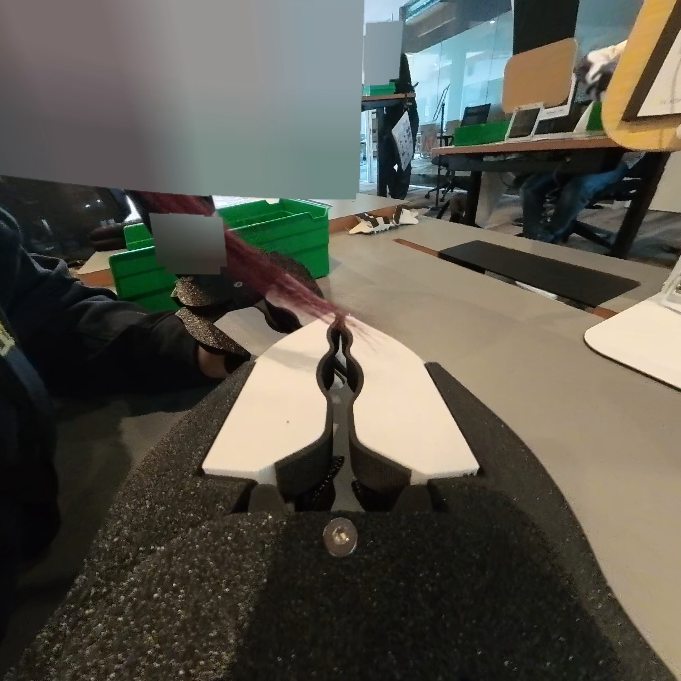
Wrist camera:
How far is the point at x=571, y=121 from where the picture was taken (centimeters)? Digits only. 149.2
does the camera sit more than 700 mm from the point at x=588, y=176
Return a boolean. true
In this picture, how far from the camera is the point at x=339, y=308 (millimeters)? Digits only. 379
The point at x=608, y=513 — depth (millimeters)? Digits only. 156
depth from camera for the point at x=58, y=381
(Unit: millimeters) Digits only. 270
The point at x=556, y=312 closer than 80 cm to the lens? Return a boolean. true
